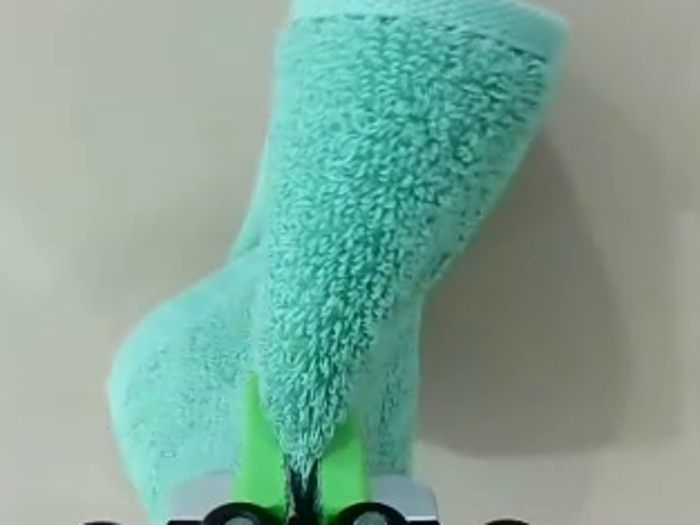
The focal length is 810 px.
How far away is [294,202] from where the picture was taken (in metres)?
0.136

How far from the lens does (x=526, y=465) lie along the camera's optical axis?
27.3cm

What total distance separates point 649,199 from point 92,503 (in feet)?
0.905

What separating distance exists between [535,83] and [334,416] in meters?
0.067

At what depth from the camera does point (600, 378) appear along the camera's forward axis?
0.260 m

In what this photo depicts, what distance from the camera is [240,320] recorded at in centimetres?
17.6

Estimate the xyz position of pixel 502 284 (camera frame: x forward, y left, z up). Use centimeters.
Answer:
(26.9, -5.1, -0.8)

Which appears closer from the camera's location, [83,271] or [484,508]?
[484,508]

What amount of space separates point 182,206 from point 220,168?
0.92 inches

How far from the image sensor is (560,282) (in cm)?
26.1

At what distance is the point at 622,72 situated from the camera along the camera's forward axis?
24.5 cm

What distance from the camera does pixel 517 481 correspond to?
10.82 inches

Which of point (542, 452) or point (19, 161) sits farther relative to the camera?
point (19, 161)

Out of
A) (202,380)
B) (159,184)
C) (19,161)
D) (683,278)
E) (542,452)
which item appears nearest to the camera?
(202,380)

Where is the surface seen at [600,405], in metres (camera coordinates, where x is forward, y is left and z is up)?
(0.260, -0.084, -0.049)

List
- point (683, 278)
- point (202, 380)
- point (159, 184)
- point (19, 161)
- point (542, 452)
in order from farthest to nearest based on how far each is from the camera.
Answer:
point (19, 161) > point (159, 184) > point (542, 452) > point (683, 278) > point (202, 380)

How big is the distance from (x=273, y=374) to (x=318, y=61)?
0.176ft

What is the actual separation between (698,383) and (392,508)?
176mm

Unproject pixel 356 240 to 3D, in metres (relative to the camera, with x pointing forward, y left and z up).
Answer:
(0.133, -0.001, 0.004)

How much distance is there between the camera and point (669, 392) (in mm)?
251

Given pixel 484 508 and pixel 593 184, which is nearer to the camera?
pixel 593 184

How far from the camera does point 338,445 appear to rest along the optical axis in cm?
12.7

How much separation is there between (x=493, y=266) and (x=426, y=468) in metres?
0.078
